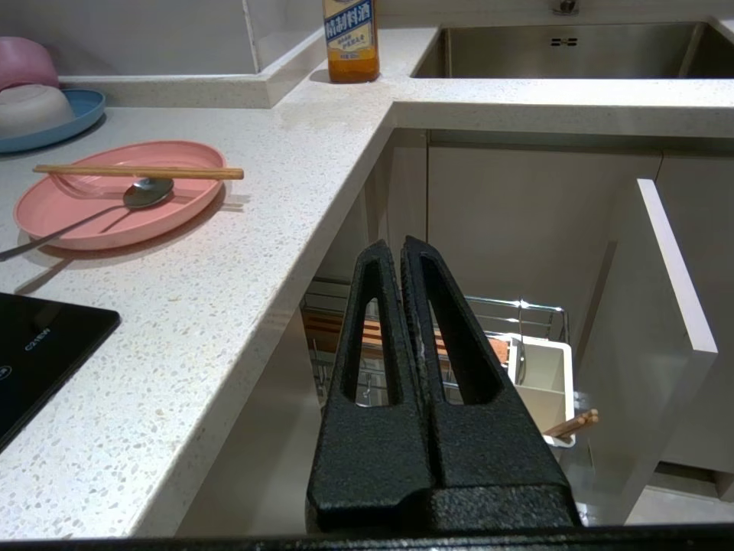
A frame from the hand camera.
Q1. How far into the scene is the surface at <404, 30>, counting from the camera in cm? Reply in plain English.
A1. It's about 100 cm away.

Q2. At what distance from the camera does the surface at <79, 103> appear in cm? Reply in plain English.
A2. 73 cm from the camera.

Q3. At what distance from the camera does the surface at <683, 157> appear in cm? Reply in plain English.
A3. Maybe 67 cm.

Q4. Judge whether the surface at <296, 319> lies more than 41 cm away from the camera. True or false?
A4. true

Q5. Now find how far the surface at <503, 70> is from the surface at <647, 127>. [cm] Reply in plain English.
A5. Straight line: 48 cm.

